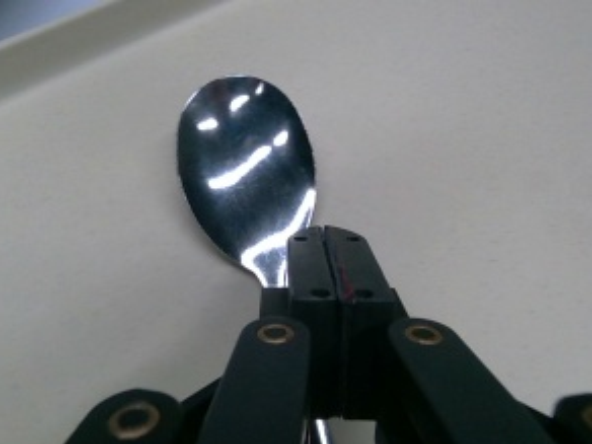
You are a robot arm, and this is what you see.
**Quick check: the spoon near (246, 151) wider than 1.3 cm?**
yes

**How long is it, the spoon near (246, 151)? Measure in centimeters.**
4.4

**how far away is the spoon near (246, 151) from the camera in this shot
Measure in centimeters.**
9.8

